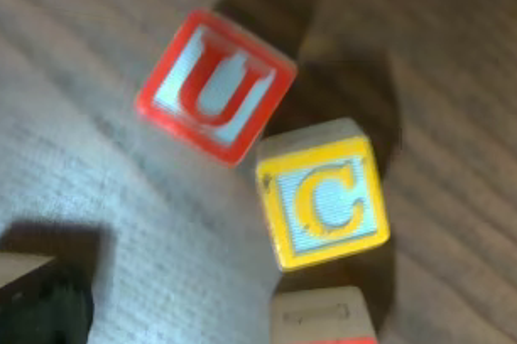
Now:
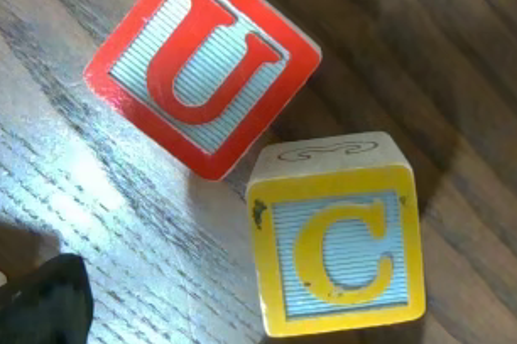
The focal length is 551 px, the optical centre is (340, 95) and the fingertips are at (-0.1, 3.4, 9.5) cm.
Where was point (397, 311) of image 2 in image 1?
[371, 238]
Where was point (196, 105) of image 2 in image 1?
[215, 114]
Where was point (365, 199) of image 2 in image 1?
[339, 163]
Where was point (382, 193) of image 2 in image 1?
[350, 157]
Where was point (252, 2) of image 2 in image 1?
[245, 39]
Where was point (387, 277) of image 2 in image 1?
[360, 215]
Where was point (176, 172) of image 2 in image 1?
[199, 168]
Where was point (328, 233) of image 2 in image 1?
[316, 190]
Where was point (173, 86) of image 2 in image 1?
[197, 103]
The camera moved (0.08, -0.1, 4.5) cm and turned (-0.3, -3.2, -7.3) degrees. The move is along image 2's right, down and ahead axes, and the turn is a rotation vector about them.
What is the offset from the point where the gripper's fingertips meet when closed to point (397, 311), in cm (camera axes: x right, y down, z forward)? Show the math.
In image 1: (371, 238)
Lens distortion: small
Corrected for the turn = (371, 238) rotated by (0.3, 3.2, 7.3) degrees = (384, 240)
Parallax in y = 240 − 311 = -71 px
Pixels from centre = 240 − 95 = 145 px
Depth = (focal length × move down − pixels from centre × move ahead) ÷ parallax = (551 × (-0.1) − 145 × 4.5) ÷ (-71) = (-55.1 − 652.5) ÷ (-71) = -707.6 ÷ (-71) = 10.0 cm
Right of the camera = (x − centre x) × depth ÷ focal length = (397 − 340) × 10.0 ÷ 551 = 1.0 cm
Down from the camera = (y − centre y) × depth ÷ focal length = (311 − 95) × 10.0 ÷ 551 = 3.9 cm
Offset = (right, down, depth) − fingertips = (1.0, 3.9, 10.0) − (-0.1, 3.4, 9.5) = (1.1, 0.5, 0.5) cm
Between the fingers? yes
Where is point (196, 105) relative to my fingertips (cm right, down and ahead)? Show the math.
In image 1: (215, 114)
Lens distortion: small
Corrected for the turn = (215, 114) rotated by (0.3, 3.2, 7.3) degrees = (246, 97)
Parallax in x = 246 − 196 = 50 px
Pixels from centre = 246 − 340 = -94 px
Depth = (focal length × move right − pixels from centre × move ahead) ÷ parallax = (551 × 0.08 − (-94) × 4.5) ÷ 50 = (44.08 − (-423)) ÷ 50 = 467.08 ÷ 50 = 9.3 cm
Right of the camera = (x − centre x) × depth ÷ focal length = (196 − 340) × 9.3 ÷ 551 = -2.4 cm
Down from the camera = (y − centre y) × depth ÷ focal length = (105 − 95) × 9.3 ÷ 551 = 0.2 cm
Offset = (right, down, depth) − fingertips = (-2.4, 0.2, 9.3) − (-0.1, 3.4, 9.5) = (-2.3, -3.2, -0.2) cm
Between the fingers? no
